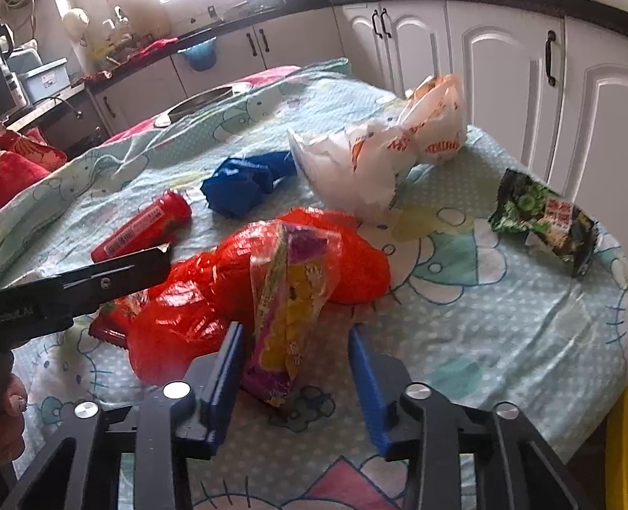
lens-to-spot at column 263, row 194 distance:
24 centimeters
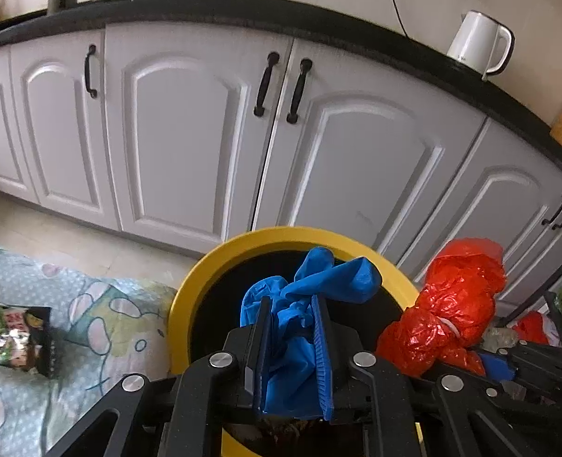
lens-to-spot at column 367, row 155 distance:
53 centimeters
